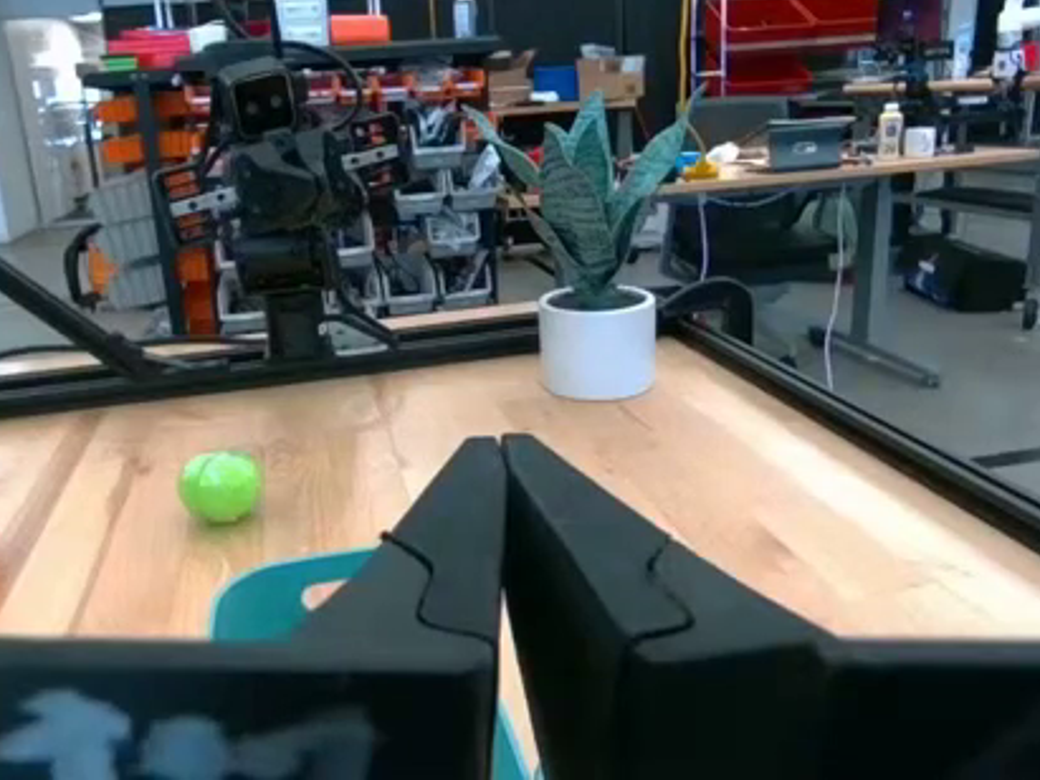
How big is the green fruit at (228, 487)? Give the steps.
Real size ≈ 4.9 cm
Opposite edges: (180, 487), (261, 487)
Size in pixels = 261 − 180 = 81 px
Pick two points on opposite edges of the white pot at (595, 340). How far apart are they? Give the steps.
Real size ≈ 9.1 cm
Opposite edges: (540, 343), (654, 343)
Size in pixels = 654 − 540 = 114 px
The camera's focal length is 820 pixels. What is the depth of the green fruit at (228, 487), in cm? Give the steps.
Depth = focal length × real size / size in pixels = 820 × 4.9 / 81 = 49.6 cm
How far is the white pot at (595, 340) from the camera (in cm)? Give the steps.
Depth = focal length × real size / size in pixels = 820 × 9.1 / 114 = 65.5 cm
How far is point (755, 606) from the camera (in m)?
0.061
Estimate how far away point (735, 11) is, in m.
4.517
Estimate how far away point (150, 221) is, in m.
2.657
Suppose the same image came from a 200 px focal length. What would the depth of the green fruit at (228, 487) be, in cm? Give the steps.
Depth = focal length × real size / size in pixels = 200 × 4.9 / 81 = 12.1 cm
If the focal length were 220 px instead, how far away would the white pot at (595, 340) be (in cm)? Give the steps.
Depth = focal length × real size / size in pixels = 220 × 9.1 / 114 = 17.6 cm
